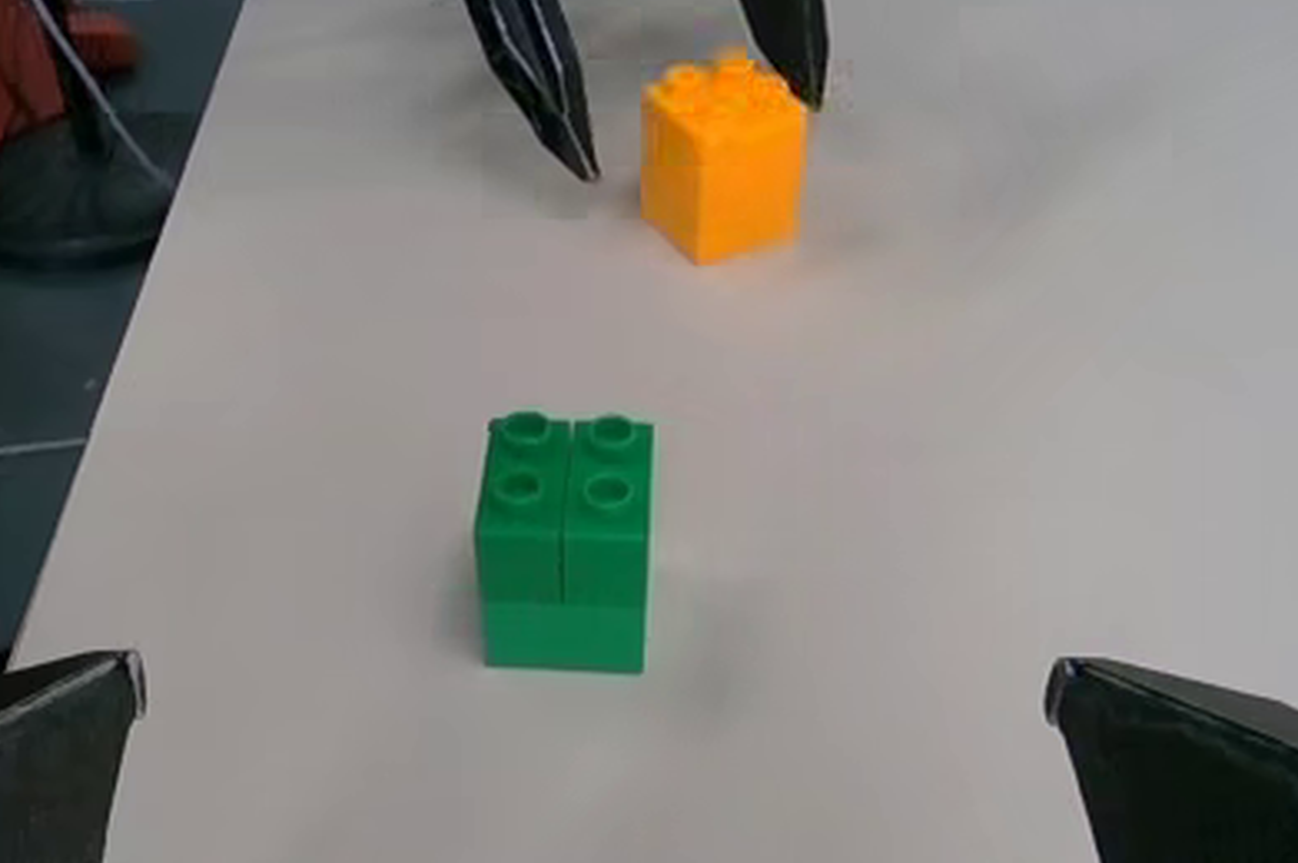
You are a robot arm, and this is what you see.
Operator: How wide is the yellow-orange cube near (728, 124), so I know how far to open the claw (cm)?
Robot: approximately 4.0 centimeters
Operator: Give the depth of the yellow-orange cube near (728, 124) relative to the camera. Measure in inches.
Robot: approximately 12.4 inches
